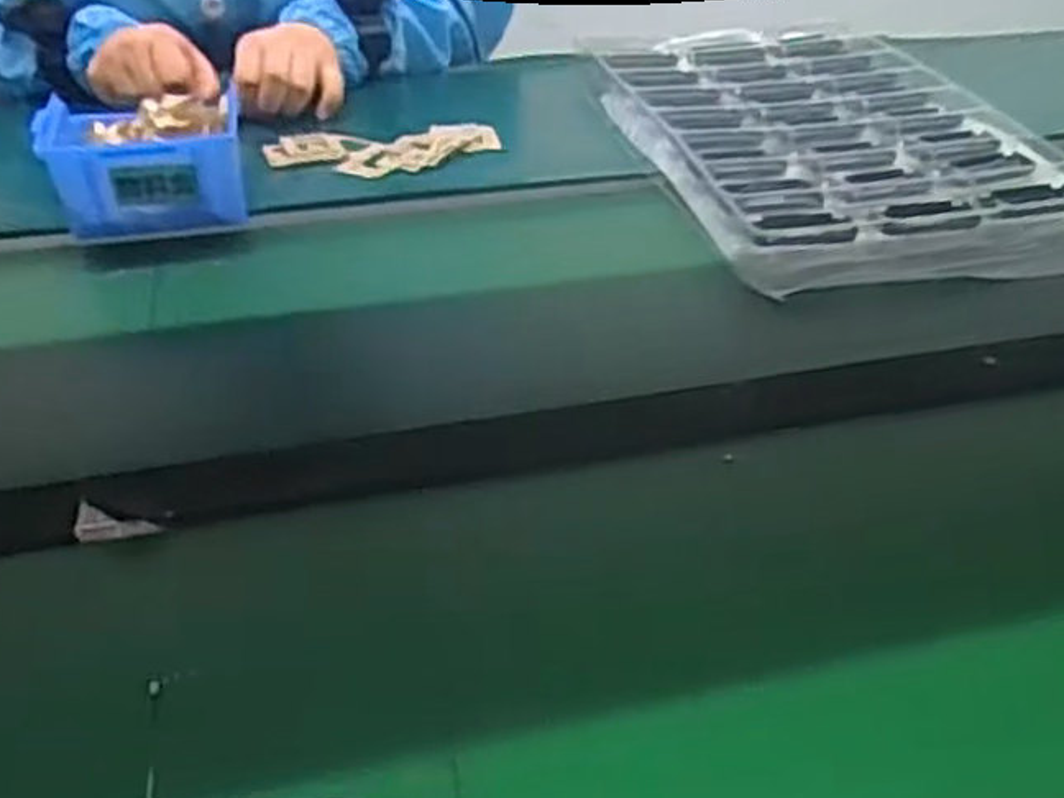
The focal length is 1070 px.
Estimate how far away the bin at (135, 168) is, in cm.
75.5
